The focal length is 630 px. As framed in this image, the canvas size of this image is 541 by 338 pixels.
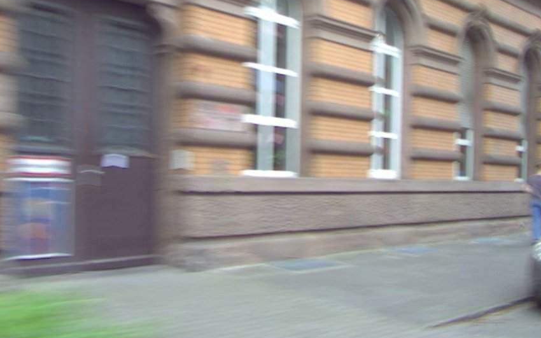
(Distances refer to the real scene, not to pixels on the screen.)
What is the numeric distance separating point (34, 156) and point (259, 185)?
3.30 m

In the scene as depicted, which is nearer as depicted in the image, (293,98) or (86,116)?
(86,116)

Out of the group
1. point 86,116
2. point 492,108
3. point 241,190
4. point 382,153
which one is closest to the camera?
point 86,116

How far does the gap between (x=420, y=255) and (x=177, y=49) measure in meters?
5.10

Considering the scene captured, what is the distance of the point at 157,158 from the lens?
27.2 feet

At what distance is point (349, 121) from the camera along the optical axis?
1079cm

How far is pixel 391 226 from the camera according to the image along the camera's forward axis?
465 inches

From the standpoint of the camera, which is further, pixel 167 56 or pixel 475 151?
pixel 475 151

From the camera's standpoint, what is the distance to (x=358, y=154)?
36.2 ft

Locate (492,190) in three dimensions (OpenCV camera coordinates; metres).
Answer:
(4.79, 0.46, 14.97)

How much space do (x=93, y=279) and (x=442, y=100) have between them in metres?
8.75

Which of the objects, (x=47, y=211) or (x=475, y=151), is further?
(x=475, y=151)

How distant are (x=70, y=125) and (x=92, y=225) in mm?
1219

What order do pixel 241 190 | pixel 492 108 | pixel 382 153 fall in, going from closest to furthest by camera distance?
pixel 241 190
pixel 382 153
pixel 492 108

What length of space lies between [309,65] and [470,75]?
5217 mm

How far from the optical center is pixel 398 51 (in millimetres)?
12748

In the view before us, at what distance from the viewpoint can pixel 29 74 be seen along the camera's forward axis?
22.7 ft

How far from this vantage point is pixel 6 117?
6.05m

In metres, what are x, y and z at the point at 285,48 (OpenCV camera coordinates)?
(0.21, -1.90, 10.60)

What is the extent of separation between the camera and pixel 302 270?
8.50 metres

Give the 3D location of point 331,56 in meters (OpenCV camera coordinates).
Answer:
(0.94, -1.71, 10.41)

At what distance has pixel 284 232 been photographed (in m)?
9.54

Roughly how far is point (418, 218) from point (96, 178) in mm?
7002
